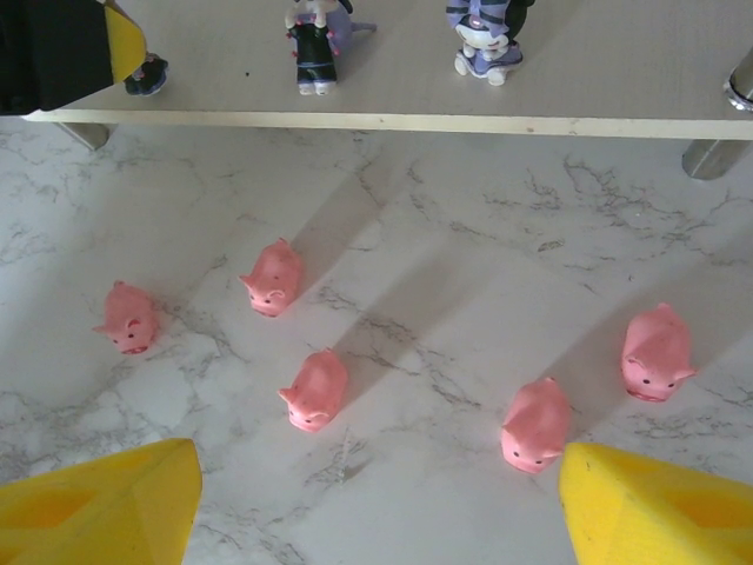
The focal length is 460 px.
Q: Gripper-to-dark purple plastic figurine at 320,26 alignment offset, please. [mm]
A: Move the gripper 33 mm left and 96 mm up.
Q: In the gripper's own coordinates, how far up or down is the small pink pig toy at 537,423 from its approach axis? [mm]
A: For the arm to point straight at the small pink pig toy at 537,423, its up/down shift in the tool frame is 88 mm down.
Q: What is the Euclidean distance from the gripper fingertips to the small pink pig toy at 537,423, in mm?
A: About 164 mm straight-line.
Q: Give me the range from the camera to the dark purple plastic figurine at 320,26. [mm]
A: The depth is 248 mm.
